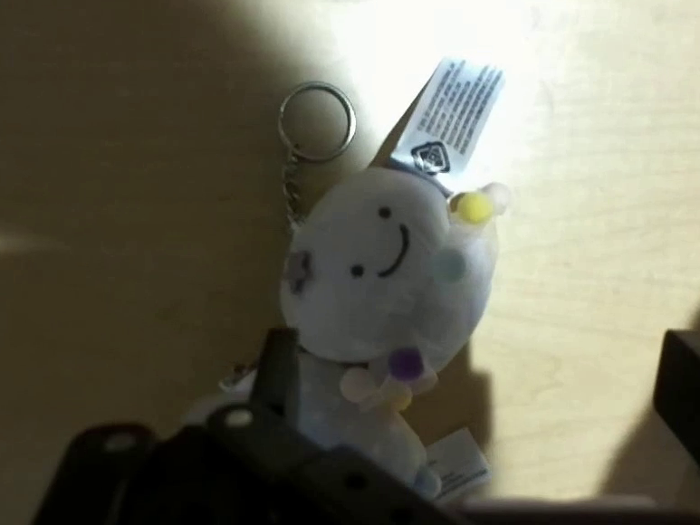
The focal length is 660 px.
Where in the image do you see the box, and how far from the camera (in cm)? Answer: No box in view, so I can't say.
Find the smiling toy. Give the pixel, then the depth in cm. Answer: 382,272, 20 centimetres
Checking: how far is pixel 553,41 from my camera right now? Round it. Answer: Around 25 centimetres
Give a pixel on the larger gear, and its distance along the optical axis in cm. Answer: I don't see the larger gear anywhere in the frame.
